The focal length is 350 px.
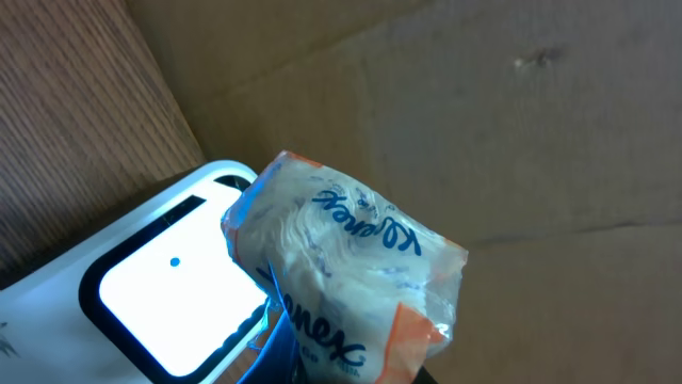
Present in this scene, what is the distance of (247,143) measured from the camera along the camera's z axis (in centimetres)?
25.4

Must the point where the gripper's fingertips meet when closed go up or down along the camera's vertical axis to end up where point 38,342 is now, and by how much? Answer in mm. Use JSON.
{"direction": "down", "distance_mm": 19}

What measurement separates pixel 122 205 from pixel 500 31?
0.714 ft

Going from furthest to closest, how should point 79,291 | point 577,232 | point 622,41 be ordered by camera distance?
1. point 577,232
2. point 622,41
3. point 79,291

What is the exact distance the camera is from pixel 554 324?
222 millimetres

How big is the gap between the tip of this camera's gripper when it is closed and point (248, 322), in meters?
0.092

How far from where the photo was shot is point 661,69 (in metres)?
0.149

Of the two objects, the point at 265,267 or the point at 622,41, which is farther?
the point at 622,41

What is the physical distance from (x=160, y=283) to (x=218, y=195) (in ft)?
0.144

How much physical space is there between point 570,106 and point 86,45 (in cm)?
27.1

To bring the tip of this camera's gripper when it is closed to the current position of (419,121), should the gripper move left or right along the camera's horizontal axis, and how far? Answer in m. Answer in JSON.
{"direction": "right", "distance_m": 0.047}

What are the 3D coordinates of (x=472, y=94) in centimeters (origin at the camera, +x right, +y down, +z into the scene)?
(7.1, -5.1, 18.2)

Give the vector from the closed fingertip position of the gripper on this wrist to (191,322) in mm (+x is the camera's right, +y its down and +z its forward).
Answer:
(-64, 23, 56)

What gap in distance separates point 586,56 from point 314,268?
0.543 feet

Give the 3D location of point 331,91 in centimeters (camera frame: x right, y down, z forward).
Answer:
(-0.4, -6.0, 20.9)

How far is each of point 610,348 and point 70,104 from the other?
35.3cm

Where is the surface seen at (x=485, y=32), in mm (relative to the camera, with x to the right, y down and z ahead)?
(72, -77, 168)

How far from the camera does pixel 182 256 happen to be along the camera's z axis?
149mm

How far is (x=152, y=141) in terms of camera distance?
0.750 ft

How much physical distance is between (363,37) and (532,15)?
0.082 metres

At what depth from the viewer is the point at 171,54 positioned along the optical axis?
0.243 meters

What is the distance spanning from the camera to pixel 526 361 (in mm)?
243

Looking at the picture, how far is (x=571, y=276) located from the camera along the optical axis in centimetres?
20.5

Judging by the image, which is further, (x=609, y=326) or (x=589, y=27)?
(x=609, y=326)

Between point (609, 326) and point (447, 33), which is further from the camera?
point (609, 326)

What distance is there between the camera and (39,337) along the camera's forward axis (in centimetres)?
12.1

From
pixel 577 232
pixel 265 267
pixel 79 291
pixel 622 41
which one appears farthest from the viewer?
pixel 577 232
